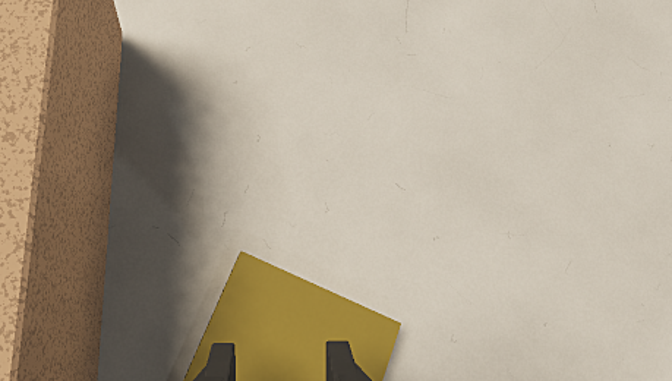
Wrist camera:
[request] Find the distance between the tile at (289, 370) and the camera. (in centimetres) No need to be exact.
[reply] It's about 16 cm away.
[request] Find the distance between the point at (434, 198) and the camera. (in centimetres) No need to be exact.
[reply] Looks like 19 cm.
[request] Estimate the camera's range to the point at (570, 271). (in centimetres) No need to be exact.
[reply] It's roughly 20 cm from the lens.
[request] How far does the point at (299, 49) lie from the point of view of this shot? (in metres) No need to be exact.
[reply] The camera is 0.19 m from the point at (299, 49).
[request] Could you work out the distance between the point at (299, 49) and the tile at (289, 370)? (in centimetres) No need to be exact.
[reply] Roughly 10 cm.
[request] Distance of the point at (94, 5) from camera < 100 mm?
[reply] No
